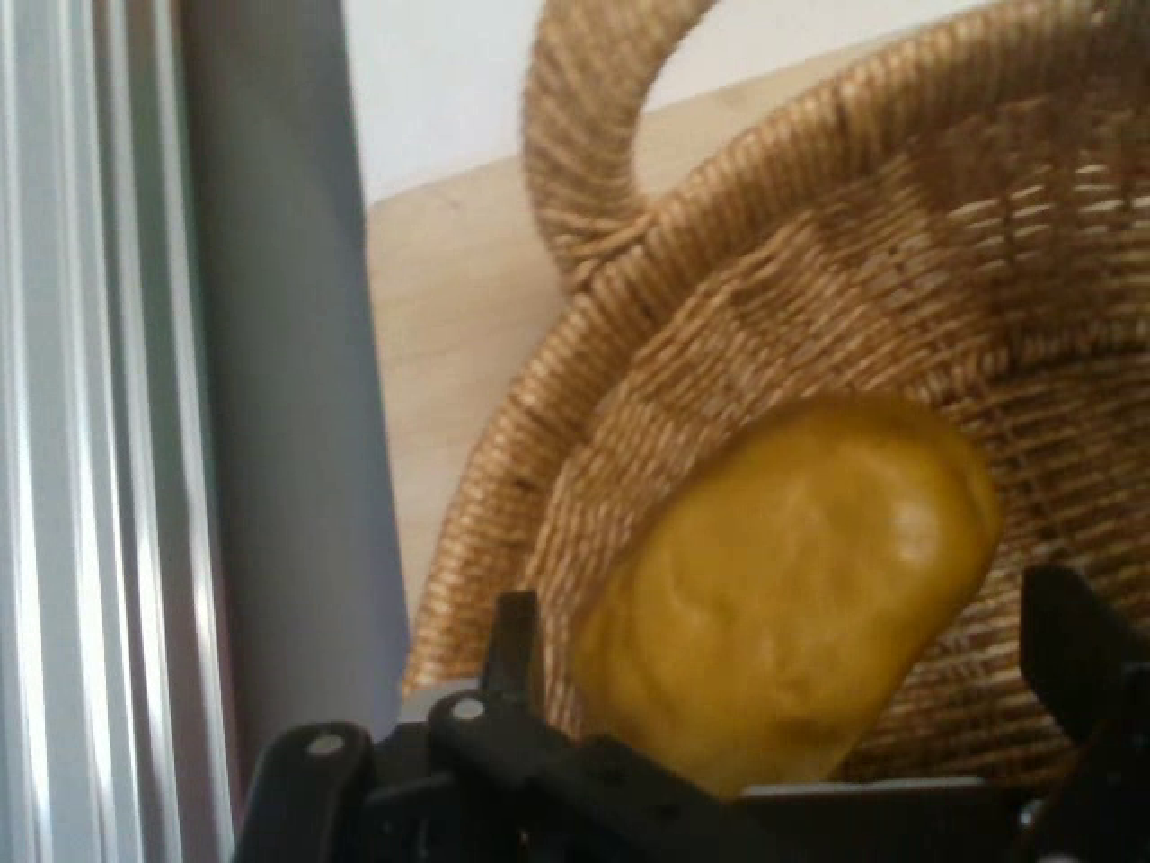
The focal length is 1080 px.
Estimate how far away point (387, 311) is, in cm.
29.9
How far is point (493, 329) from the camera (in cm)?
28.6
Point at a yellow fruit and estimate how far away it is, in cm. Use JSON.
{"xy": [744, 646], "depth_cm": 18.9}
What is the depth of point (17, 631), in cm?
41.3
